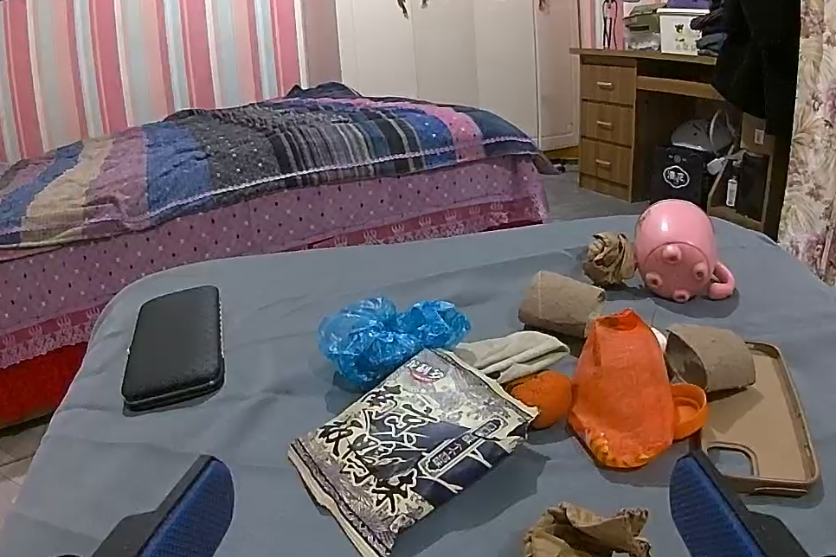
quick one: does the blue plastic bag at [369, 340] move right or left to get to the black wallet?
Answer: Left.
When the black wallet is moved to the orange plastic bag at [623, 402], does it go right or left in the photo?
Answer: Right.
